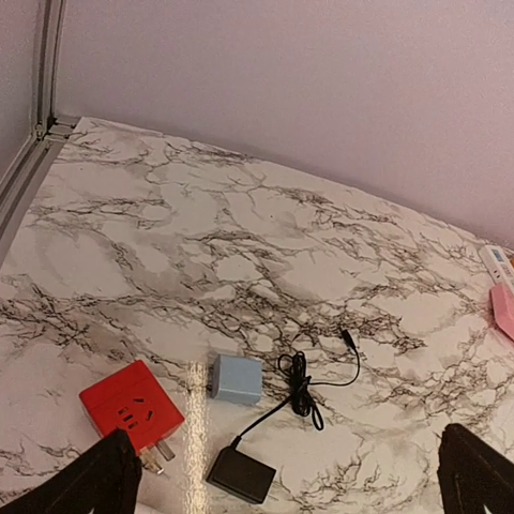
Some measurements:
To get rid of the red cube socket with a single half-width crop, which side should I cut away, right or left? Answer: left
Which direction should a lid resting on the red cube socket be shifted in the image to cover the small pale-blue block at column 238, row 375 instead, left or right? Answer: right
